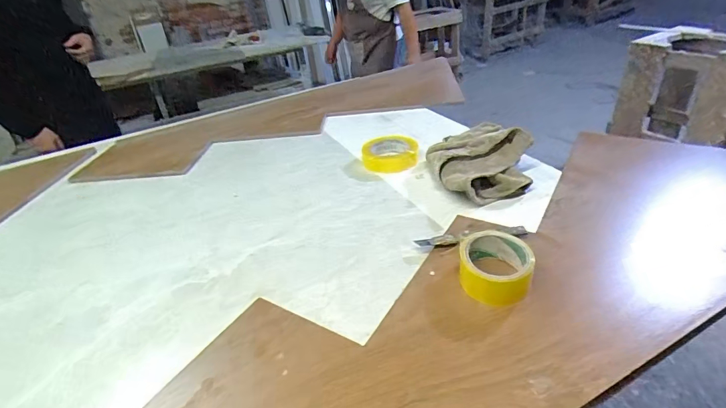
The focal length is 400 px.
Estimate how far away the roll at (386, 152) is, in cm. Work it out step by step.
Edge pixels: (361, 153), (419, 153)
Physical size ≈ 12.7 cm
Size in pixels = 419 − 361 = 58 px
Depth = focal length × physical size / size in pixels = 400 × 12.7 / 58 = 87.6 cm
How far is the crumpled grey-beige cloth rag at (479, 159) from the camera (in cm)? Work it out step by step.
Edge pixels: (428, 148), (528, 148)
Physical size ≈ 18.8 cm
Size in pixels = 528 − 428 = 100 px
Depth = focal length × physical size / size in pixels = 400 × 18.8 / 100 = 75.2 cm
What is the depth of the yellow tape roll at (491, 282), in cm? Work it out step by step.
Edge pixels: (458, 267), (535, 267)
Physical size ≈ 10.0 cm
Size in pixels = 535 − 458 = 77 px
Depth = focal length × physical size / size in pixels = 400 × 10.0 / 77 = 51.9 cm
